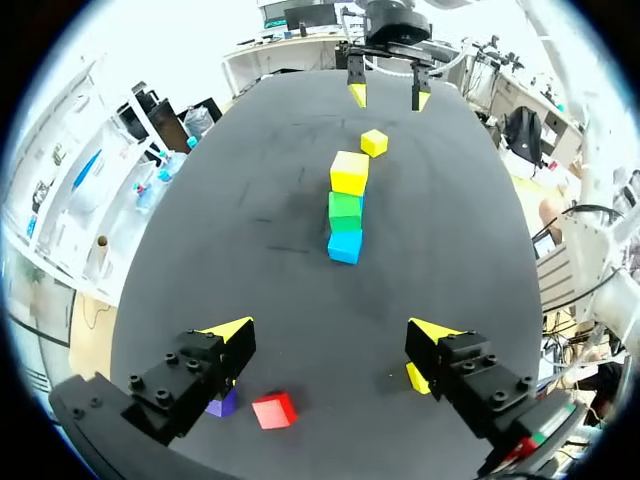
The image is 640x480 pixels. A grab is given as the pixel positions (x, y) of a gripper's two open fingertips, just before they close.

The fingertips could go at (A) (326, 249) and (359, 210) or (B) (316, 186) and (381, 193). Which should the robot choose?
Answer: B

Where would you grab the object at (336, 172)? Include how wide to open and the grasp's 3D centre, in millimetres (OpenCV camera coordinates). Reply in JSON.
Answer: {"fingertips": [[310, 188], [385, 197]], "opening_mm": 76, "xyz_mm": [18, -52, 204]}

